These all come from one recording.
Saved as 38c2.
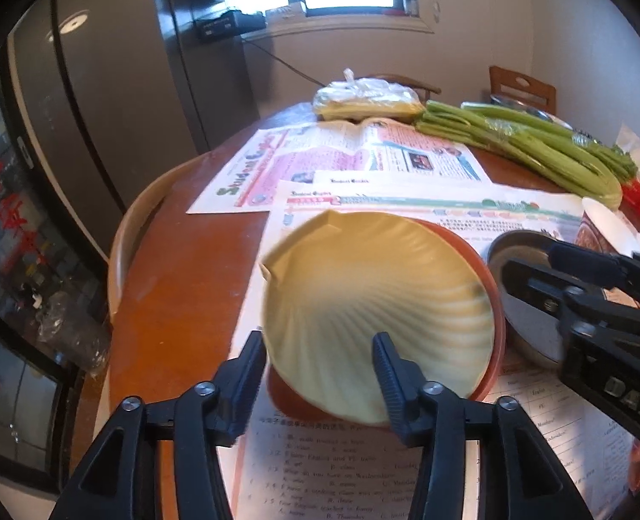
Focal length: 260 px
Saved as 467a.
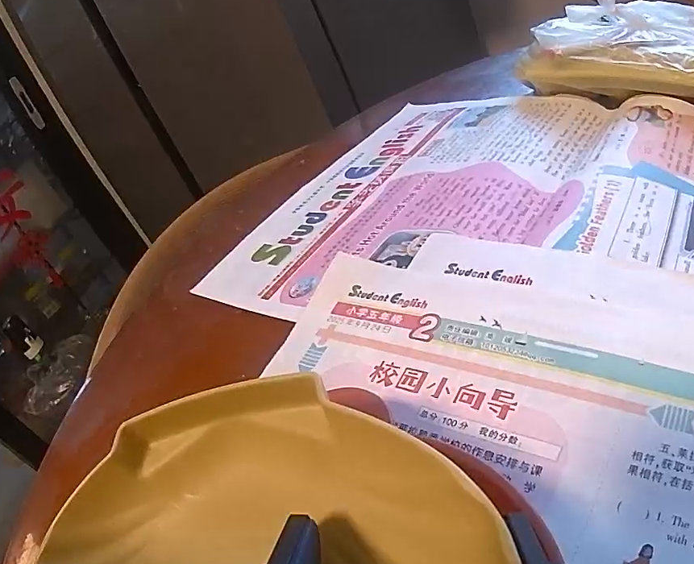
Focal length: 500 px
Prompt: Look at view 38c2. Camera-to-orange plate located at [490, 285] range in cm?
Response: 15.0

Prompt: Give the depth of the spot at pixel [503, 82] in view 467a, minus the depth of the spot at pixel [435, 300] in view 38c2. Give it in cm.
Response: 26.6

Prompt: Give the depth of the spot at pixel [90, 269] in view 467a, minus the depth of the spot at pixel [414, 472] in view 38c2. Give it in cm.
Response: 143.9

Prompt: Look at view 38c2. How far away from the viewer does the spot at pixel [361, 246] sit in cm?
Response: 18.2

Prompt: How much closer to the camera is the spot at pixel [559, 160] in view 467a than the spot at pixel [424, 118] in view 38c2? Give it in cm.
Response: 11.0

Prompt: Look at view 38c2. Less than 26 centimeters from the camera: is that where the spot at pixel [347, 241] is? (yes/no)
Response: Yes.

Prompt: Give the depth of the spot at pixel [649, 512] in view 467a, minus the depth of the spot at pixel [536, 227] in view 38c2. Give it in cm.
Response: -10.0

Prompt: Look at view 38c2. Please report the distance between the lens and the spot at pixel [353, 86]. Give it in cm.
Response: 43.4

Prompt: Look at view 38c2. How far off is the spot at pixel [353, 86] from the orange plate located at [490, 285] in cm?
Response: 46.1

